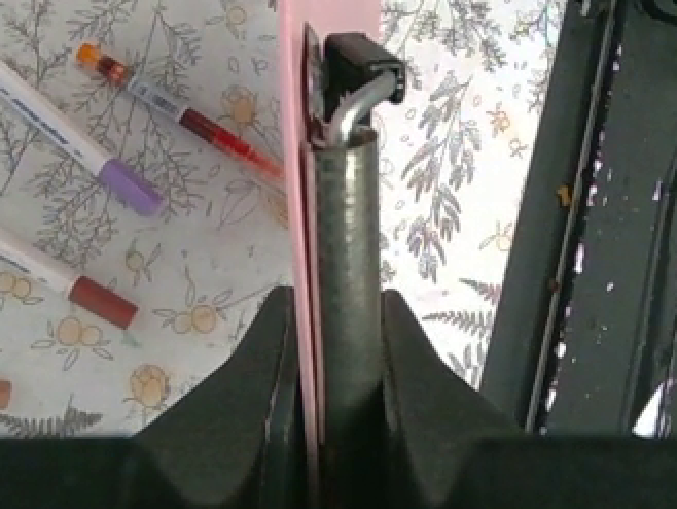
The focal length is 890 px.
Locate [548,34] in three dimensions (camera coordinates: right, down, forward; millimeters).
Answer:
(115, -120, 472)

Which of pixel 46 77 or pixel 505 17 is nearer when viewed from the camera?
pixel 46 77

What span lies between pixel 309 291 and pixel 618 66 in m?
0.420

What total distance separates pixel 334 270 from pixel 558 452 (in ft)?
0.215

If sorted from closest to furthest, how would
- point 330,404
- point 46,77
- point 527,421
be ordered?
point 330,404 < point 46,77 < point 527,421

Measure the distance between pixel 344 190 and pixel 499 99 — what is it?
382 millimetres

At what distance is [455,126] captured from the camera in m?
0.457

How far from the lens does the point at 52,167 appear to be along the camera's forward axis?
1.373 feet

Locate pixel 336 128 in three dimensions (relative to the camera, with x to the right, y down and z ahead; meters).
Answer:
(0.000, -0.014, 0.098)

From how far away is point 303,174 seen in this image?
3.89 inches

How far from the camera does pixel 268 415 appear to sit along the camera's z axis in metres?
0.091

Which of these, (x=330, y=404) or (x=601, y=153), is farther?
(x=601, y=153)

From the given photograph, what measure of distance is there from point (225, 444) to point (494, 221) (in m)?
0.386

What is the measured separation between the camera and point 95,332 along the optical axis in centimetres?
41.5

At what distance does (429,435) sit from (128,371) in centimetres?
34.9

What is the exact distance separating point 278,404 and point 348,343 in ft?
0.037

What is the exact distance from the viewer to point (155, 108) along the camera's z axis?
0.430 m

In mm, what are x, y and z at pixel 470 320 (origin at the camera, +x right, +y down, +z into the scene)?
(67, 33, 448)

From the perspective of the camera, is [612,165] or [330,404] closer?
[330,404]

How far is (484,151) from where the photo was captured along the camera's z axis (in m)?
0.459

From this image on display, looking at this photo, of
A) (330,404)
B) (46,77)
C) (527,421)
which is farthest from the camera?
(527,421)

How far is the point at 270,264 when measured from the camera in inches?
17.05

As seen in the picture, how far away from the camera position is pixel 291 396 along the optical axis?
100 mm
